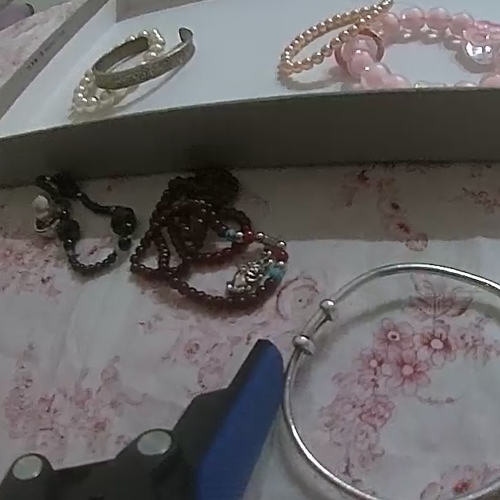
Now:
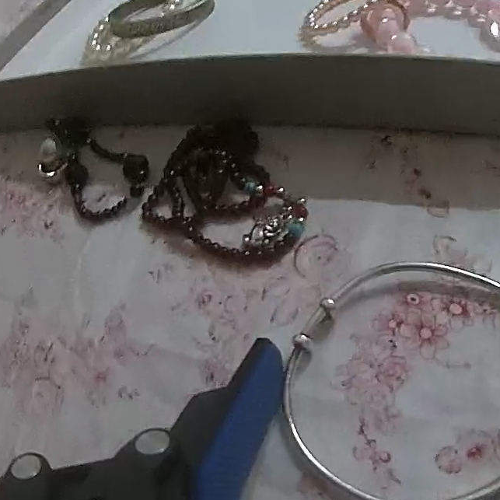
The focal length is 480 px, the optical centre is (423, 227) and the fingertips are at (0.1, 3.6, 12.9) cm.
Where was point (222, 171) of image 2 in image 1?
[202, 221]
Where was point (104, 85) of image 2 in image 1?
[90, 139]
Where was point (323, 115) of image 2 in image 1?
[300, 155]
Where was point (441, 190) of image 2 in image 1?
[418, 222]
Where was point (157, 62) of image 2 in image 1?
[140, 113]
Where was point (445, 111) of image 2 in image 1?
[420, 140]
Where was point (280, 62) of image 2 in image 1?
[257, 104]
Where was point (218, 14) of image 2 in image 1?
[197, 58]
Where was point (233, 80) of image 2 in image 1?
[213, 125]
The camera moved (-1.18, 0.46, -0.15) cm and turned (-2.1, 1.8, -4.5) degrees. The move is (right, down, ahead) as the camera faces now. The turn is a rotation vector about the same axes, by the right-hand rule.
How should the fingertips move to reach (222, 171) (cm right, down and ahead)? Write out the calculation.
In image 1: (202, 221)
Lens distortion: too large to triangulate
Depth ≈ 15.2 cm
Right of the camera ≈ -6.9 cm
Down from the camera ≈ -1.9 cm
Offset = (right, down, depth) − fingertips = (-6.9, -1.9, 15.2) − (0.1, 3.6, 12.9) = (-7.0, -5.5, 2.3) cm
Between the fingers? no
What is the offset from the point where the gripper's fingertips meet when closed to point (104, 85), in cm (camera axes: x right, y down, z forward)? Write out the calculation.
In image 1: (90, 139)
Lens distortion: too large to triangulate
Depth ≈ 15.6 cm
Right of the camera ≈ -12.9 cm
Down from the camera ≈ -5.8 cm
Offset = (right, down, depth) − fingertips = (-12.9, -5.8, 15.6) − (0.1, 3.6, 12.9) = (-13.0, -9.4, 2.7) cm
Between the fingers? no
